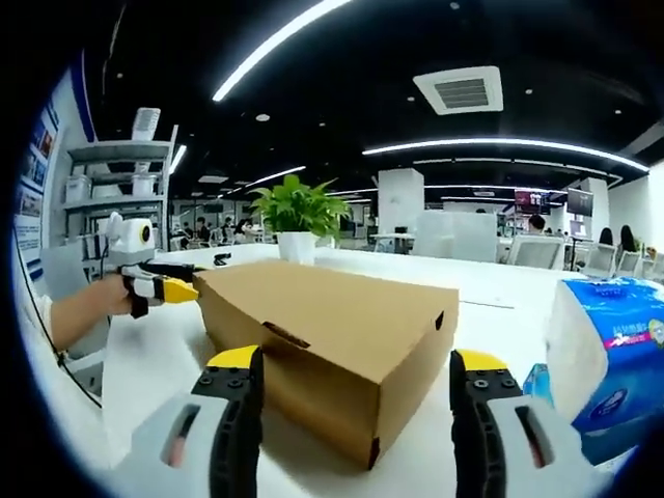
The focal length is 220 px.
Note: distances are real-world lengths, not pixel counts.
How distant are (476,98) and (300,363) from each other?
2928 mm

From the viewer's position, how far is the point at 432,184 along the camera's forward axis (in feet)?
17.19

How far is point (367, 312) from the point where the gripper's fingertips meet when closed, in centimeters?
2.2

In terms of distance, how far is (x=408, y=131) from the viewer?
321.7 cm

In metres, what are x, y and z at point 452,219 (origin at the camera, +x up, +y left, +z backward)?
(0.179, -0.550, -1.062)

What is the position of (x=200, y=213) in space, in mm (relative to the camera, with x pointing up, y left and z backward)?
(1075, 4012, -4831)

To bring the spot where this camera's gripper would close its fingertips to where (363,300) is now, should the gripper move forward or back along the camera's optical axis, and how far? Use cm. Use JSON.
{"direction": "forward", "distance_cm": 4.0}

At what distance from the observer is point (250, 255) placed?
1045 millimetres

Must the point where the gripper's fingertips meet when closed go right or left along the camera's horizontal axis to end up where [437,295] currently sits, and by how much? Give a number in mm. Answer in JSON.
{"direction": "right", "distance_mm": 63}

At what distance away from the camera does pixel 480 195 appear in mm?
4831

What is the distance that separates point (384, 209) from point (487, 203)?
280.2 centimetres

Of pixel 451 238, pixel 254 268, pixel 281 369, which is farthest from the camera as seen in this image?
pixel 451 238

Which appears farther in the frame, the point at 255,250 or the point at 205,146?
the point at 205,146

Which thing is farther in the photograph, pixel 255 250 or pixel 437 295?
pixel 255 250

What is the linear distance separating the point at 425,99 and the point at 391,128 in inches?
39.26

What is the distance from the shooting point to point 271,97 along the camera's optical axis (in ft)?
7.37

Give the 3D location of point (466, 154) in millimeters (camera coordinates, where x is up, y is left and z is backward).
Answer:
(2199, -2596, -3990)

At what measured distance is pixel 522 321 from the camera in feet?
0.93

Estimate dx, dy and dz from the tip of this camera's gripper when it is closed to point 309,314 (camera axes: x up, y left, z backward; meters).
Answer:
(0.014, 0.038, -0.013)

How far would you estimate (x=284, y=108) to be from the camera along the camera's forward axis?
2.57 m

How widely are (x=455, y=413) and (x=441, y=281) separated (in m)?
0.56

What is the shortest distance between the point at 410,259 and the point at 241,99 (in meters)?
3.00

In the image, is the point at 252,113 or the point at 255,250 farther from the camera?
the point at 252,113

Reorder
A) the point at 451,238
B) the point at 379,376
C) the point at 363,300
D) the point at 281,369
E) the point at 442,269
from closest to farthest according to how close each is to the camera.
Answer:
1. the point at 379,376
2. the point at 281,369
3. the point at 363,300
4. the point at 442,269
5. the point at 451,238

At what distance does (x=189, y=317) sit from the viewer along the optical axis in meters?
0.30

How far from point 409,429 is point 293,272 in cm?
21.2

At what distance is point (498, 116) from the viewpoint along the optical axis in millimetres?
2138
